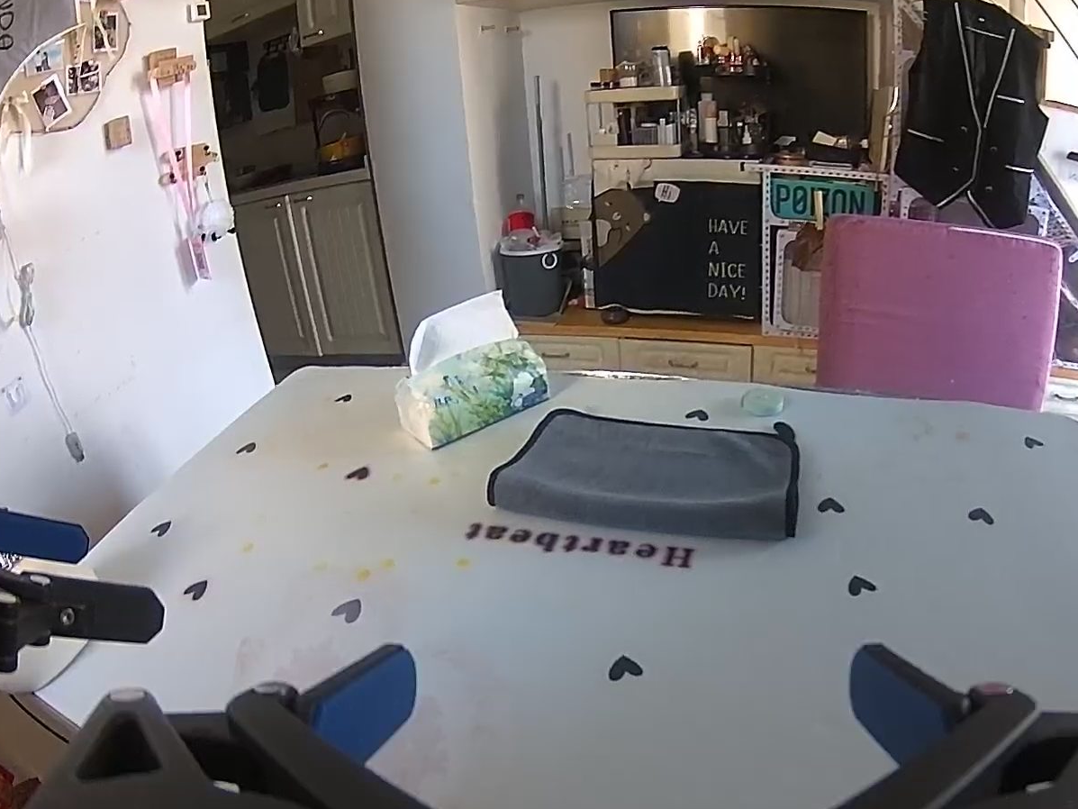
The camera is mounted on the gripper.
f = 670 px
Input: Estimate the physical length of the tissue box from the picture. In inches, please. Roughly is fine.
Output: 7 inches
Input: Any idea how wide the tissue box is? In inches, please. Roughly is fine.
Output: 4 inches
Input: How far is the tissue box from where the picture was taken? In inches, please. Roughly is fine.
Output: 31 inches
